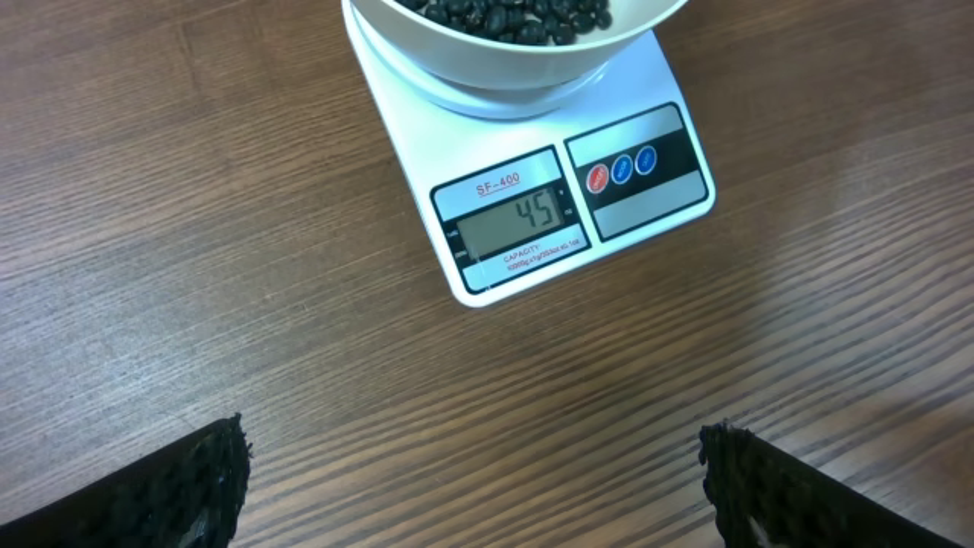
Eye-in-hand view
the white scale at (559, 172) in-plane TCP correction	right: 36 mm, up: 10 mm
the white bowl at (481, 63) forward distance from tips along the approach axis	121 mm
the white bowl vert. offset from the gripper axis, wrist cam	up: 63 mm
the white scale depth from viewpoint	247 mm
